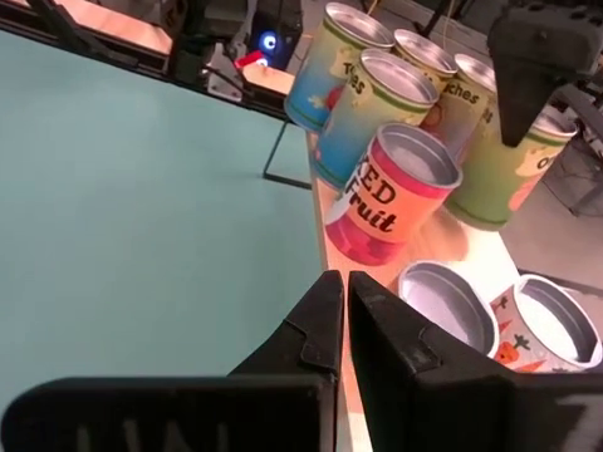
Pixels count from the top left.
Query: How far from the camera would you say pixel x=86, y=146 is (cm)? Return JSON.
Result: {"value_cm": 46.4}
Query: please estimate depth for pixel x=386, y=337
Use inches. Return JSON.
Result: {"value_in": 2.7}
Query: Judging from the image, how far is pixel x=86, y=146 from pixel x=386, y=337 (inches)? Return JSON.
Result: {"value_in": 19.0}
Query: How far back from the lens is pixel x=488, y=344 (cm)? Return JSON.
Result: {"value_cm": 21.8}
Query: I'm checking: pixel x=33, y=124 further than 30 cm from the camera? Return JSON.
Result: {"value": true}
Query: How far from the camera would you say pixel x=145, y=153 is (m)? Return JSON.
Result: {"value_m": 0.492}
